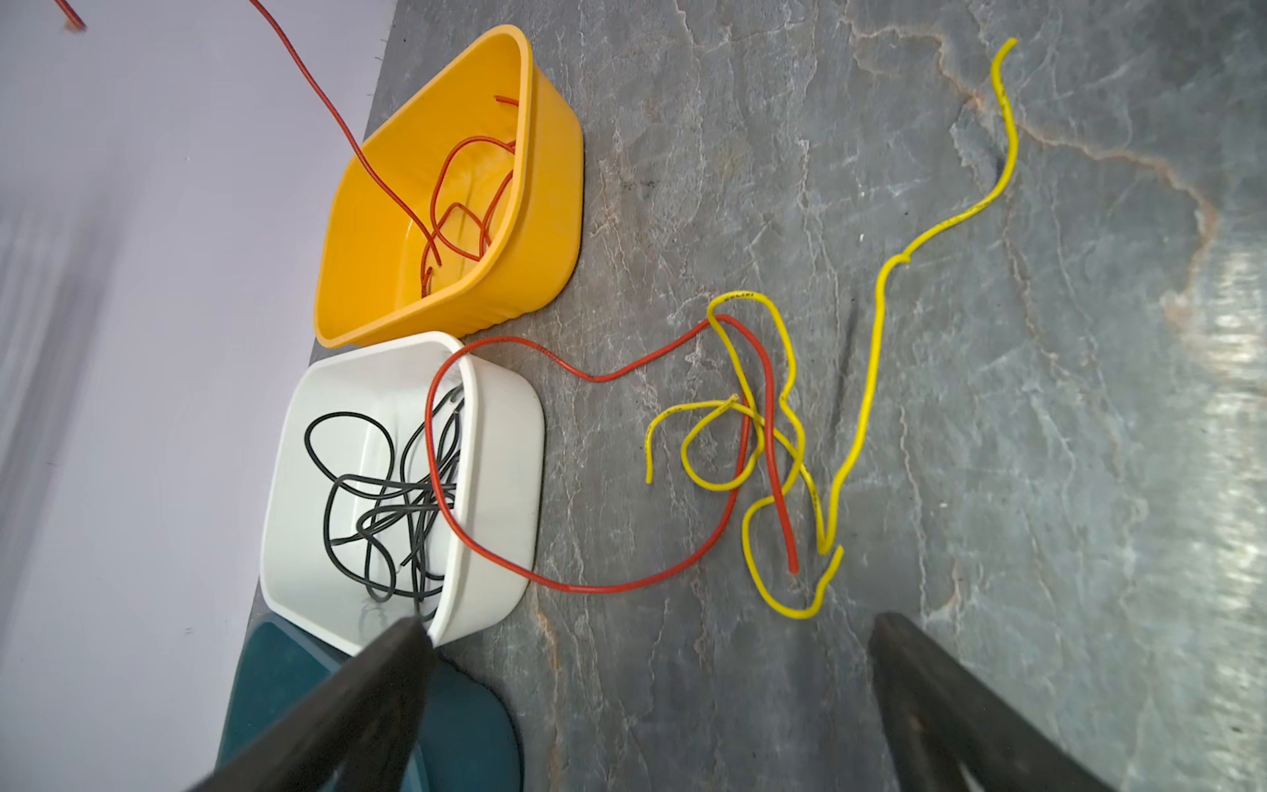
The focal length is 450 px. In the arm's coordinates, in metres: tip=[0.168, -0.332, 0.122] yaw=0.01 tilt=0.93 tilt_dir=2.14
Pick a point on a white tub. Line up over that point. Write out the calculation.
White tub: pixel (501, 465)
Spot straight below the gripper: (795, 590)
Error right in the picture ≈ -0.133 m
Error up in the picture ≈ 0.052 m
Picture right, in the arm's axes = (cos(yaw), sin(yaw)) = (cos(0.01), sin(0.01)) = (1.000, 0.010)
Picture up, in the arm's axes = (-sin(yaw), cos(yaw)) = (-0.010, 1.000)
Move = error right · picture right + error up · picture up = -0.133 · (1.000, 0.010) + 0.052 · (-0.010, 1.000) = (-0.134, 0.051) m
New position = tip + move = (0.168, -0.332) + (-0.134, 0.051) = (0.034, -0.281) m
Distance to move = √((-0.134)² + 0.051²) = 0.143 m
Lined up to begin with (within 0.02 m)? 0.143 ≥ 0.02, so no
